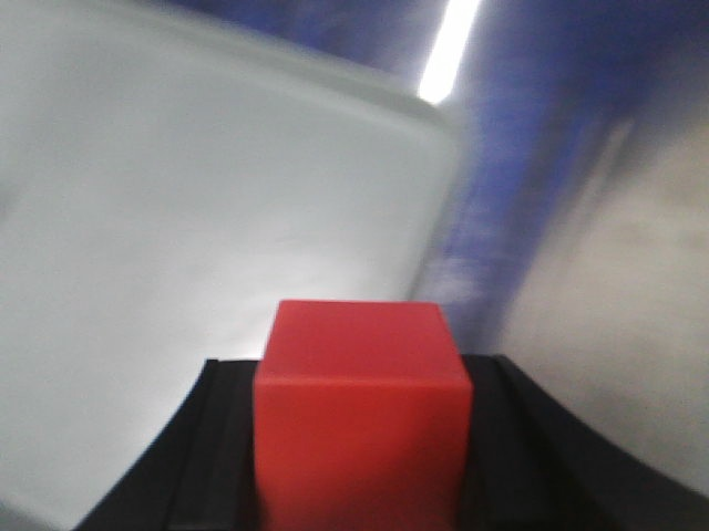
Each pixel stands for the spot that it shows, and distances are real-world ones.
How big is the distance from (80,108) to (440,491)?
0.277 meters

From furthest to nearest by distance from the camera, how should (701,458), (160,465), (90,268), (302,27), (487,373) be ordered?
1. (302,27)
2. (90,268)
3. (701,458)
4. (487,373)
5. (160,465)

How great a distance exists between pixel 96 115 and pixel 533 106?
223 millimetres

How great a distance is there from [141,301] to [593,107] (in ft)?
0.788

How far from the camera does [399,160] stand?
268mm

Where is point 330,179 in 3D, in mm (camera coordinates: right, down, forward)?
(-11, -33, 268)

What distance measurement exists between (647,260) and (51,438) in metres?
0.278

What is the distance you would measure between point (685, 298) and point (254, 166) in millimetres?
209

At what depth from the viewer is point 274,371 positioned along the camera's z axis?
81 millimetres

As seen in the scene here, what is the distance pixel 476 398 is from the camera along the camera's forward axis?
96mm

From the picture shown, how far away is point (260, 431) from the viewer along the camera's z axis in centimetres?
8.4

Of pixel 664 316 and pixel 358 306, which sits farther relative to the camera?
pixel 664 316

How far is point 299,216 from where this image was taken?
263mm

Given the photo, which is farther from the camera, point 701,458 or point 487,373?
point 701,458

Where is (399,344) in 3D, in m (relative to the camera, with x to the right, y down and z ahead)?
(0.008, 0.016, 0.093)

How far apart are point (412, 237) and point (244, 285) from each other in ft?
0.268

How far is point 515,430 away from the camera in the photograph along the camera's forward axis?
3.54 inches

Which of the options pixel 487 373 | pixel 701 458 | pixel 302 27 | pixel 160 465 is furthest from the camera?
pixel 302 27

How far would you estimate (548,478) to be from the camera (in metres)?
0.080

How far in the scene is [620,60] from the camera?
287mm

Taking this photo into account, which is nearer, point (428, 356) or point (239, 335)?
point (428, 356)

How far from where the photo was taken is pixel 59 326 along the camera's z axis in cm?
25.4

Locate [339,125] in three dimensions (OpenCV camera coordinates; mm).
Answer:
(-7, -61, 275)
